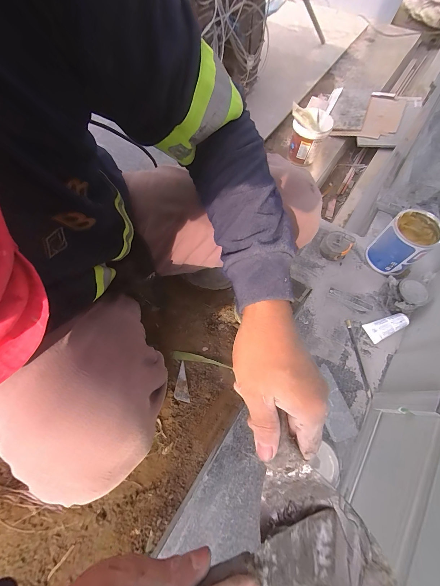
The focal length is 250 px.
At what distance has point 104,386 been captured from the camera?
18.9cm

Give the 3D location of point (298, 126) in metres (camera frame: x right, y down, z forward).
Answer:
(0.658, -1.392, 2.068)

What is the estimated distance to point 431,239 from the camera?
57.3 cm

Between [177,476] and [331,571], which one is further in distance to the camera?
[177,476]

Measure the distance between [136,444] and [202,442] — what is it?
429 mm

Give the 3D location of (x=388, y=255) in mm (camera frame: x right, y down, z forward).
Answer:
(390, -87, 573)

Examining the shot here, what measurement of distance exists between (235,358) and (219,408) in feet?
1.436

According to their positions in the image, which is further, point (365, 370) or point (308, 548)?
point (365, 370)

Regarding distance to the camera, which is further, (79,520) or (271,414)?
(79,520)

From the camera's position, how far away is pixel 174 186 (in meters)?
0.358

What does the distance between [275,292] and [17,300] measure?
186 millimetres

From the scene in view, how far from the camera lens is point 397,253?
554 millimetres

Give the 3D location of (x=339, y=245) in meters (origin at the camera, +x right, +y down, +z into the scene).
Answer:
(0.296, -0.117, 0.611)

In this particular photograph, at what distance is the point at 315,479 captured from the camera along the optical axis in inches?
8.04

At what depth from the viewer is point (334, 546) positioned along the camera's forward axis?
19.4 cm

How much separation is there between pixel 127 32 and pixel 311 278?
22.32 inches

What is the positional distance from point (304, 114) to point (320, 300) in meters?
2.194

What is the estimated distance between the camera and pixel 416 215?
559mm

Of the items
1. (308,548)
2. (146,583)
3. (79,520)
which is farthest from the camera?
(79,520)

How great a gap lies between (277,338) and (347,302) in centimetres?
46.2

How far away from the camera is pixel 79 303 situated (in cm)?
26.2

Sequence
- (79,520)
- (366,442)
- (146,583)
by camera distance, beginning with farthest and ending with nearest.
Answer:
1. (79,520)
2. (366,442)
3. (146,583)

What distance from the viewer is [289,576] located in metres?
0.191
